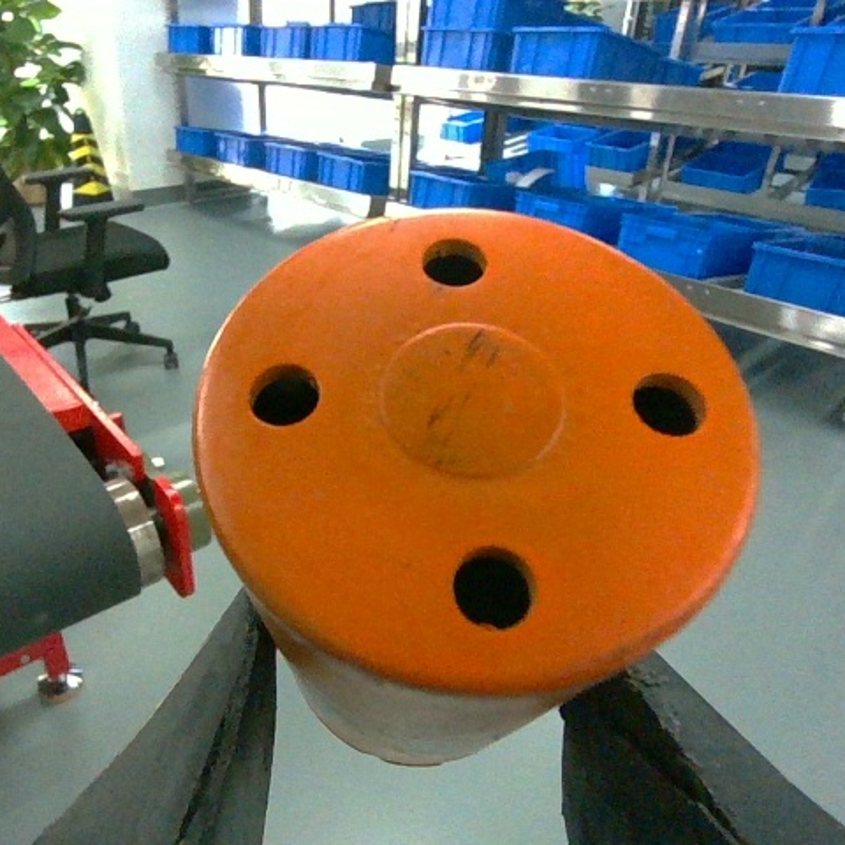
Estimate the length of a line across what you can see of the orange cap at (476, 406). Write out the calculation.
True size ≈ 4.5 cm
Opposite edges: (476, 212), (476, 694)
Size in the image = 694 - 212 = 482 px
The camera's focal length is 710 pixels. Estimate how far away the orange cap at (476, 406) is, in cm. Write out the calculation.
Depth = focal length · true size / size in the image = 710 · 4.5 / 482 = 6.6 cm
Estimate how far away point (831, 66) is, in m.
1.83
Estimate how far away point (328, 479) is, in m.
0.06
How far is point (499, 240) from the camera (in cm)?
6.8
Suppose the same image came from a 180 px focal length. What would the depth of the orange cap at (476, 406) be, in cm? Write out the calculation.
Depth = focal length · true size / size in the image = 180 · 4.5 / 482 = 1.7 cm
